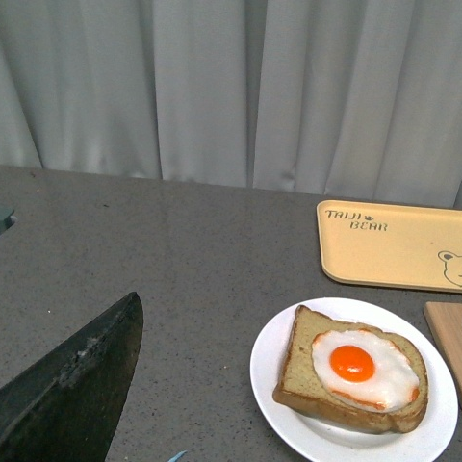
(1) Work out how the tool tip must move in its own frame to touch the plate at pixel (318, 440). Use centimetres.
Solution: right: 3.6 / down: 24.3 / forward: 11.7
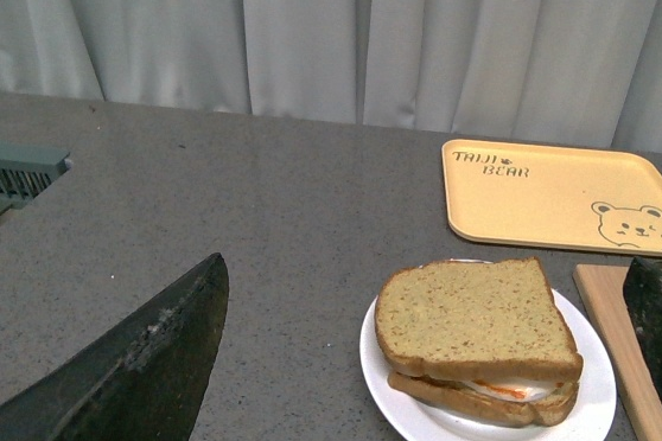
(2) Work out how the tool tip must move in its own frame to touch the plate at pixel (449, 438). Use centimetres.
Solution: right: 3.9 / down: 24.2 / forward: 11.5
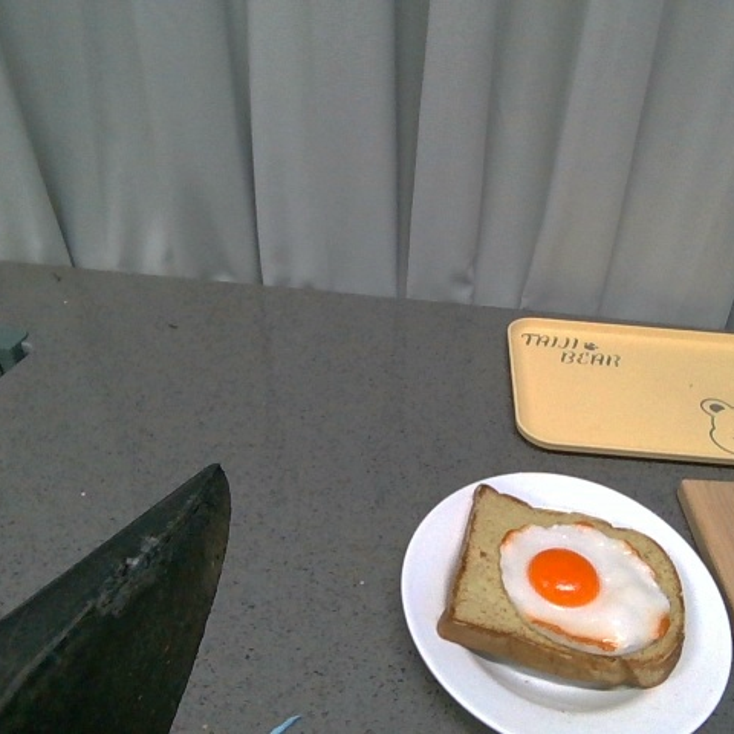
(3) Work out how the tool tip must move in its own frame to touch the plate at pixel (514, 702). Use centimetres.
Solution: right: 3.9 / down: 24.3 / forward: 11.6
